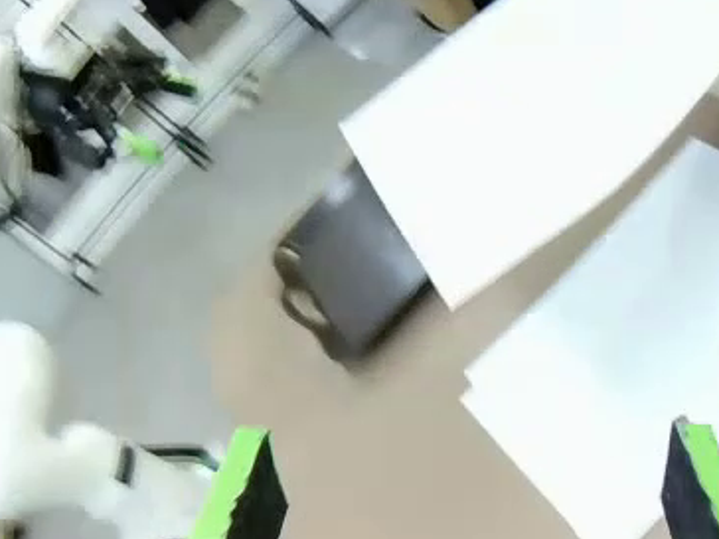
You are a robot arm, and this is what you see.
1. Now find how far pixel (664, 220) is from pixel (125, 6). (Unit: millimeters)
About 4132 millimeters
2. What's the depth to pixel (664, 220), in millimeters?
About 562 millimeters
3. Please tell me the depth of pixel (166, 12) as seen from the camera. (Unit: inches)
About 151.1 inches
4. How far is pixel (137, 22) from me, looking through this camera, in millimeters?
About 4065 millimeters
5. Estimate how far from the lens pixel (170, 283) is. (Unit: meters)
About 3.556 meters
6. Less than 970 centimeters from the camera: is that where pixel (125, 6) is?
Yes
